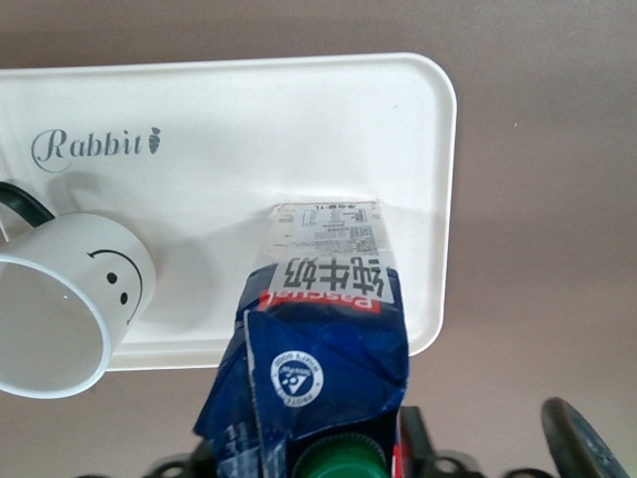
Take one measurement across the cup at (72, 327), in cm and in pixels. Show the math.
Actual span ≈ 11.5 cm
Edges: (72, 213), (72, 395)
Apparent span = 395 - 213 = 182 px
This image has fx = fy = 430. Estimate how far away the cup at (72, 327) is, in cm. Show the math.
Depth = focal length · actual span / apparent span = 430 · 11.5 / 182 = 27.2 cm
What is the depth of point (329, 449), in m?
0.13
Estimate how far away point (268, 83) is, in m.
0.26
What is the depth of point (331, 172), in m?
0.29
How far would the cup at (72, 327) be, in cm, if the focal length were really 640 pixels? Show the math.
Depth = focal length · actual span / apparent span = 640 · 11.5 / 182 = 40.4 cm
